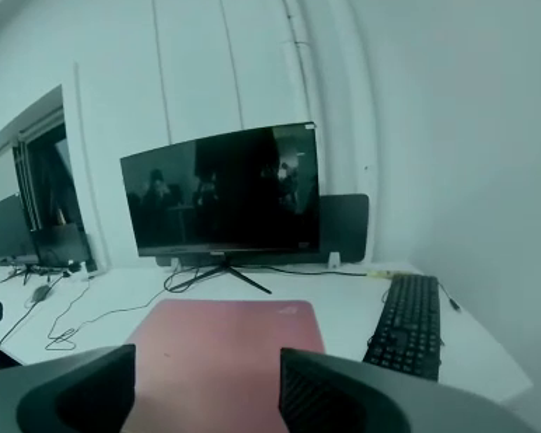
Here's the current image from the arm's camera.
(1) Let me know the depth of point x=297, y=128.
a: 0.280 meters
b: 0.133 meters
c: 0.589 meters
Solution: c: 0.589 meters
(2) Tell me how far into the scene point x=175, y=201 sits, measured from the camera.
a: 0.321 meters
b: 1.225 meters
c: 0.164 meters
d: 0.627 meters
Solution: d: 0.627 meters
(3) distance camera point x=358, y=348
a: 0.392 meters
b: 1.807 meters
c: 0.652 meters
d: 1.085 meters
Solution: a: 0.392 meters
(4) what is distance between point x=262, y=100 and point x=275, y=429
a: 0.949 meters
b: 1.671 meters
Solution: a: 0.949 meters
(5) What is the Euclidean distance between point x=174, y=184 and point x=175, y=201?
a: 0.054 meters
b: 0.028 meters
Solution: a: 0.054 meters
